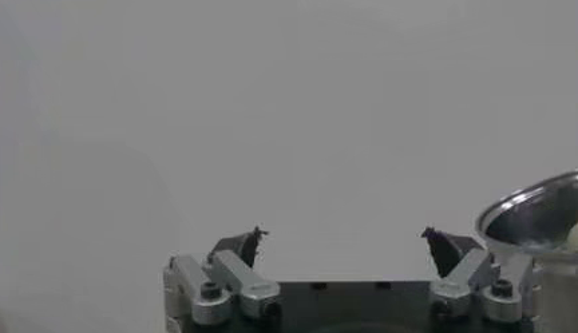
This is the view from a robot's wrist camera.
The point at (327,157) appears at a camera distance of 26.5 in.
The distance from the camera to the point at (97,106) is 27.2 in.
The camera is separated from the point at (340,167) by 26.5 in.
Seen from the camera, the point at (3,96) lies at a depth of 27.6 in.
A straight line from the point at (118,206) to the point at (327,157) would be 13.1 in long.
